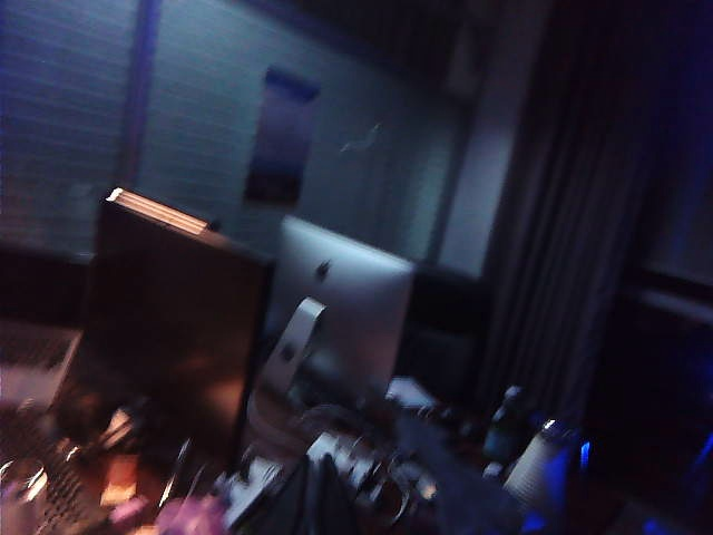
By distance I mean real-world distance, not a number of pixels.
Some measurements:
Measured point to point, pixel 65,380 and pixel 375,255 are 0.88 m apart.
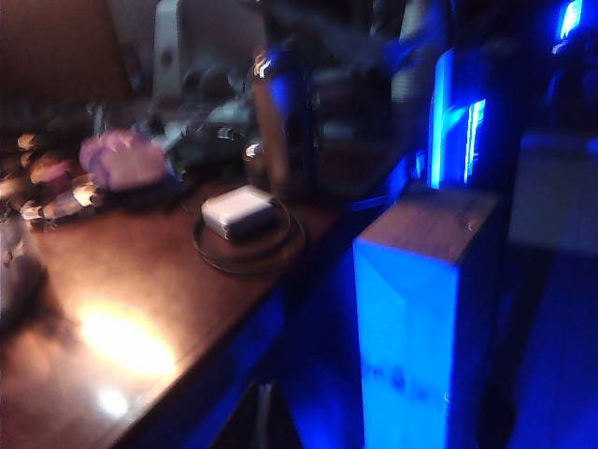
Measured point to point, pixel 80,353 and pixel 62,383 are 0.04 m apart.
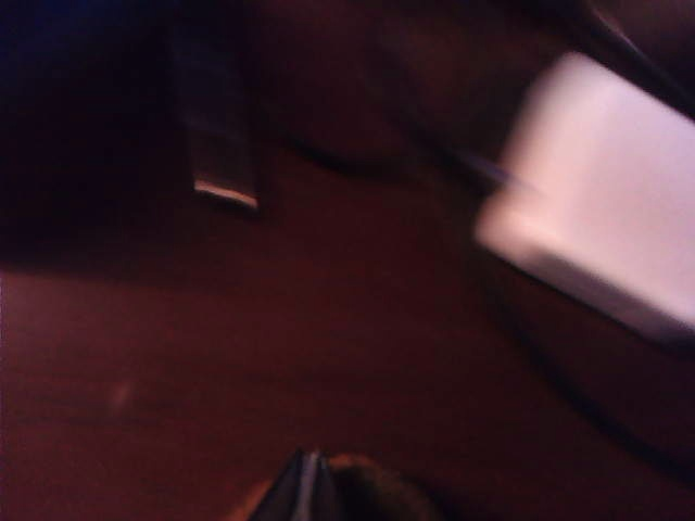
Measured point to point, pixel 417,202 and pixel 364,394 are 0.07 m apart.
